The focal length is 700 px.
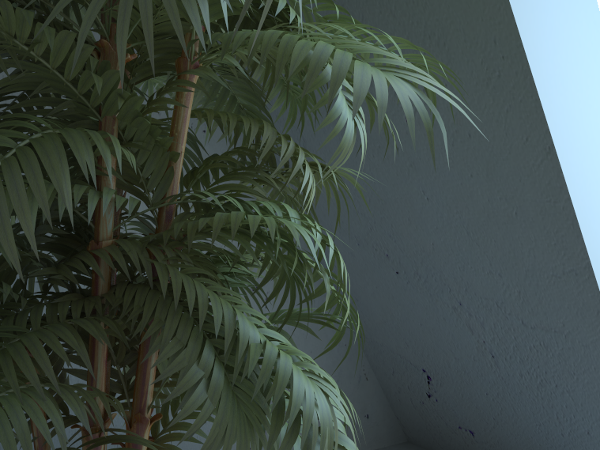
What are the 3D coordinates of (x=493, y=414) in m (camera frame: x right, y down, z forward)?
(0.67, 0.65, 2.43)

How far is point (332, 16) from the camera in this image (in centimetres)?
121

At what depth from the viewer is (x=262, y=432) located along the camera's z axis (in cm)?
81

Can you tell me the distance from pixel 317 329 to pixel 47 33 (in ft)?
6.77

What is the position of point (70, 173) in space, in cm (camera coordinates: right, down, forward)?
(-33, -7, 101)

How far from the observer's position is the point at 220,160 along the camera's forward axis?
1.10 metres

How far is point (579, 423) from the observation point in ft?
6.96

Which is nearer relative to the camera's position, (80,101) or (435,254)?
(80,101)

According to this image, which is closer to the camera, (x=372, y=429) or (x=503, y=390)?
(x=503, y=390)

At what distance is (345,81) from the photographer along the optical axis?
0.83 m

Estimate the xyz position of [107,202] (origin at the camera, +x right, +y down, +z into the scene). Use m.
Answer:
(-0.24, -0.03, 0.86)

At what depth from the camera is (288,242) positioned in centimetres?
103

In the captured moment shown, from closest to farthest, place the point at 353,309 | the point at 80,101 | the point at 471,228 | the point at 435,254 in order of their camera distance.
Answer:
the point at 80,101 < the point at 353,309 < the point at 471,228 < the point at 435,254

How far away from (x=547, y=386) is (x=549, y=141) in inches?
35.0

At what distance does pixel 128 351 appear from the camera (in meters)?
1.05

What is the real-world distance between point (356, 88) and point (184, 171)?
1.68m

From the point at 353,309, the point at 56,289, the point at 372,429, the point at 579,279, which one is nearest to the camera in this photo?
the point at 353,309

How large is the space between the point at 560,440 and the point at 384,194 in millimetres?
971

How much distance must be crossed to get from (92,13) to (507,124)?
4.09ft

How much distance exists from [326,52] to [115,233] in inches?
18.1

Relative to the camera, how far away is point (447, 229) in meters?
2.00

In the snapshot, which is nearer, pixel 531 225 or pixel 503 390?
pixel 531 225

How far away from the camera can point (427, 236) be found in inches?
82.1
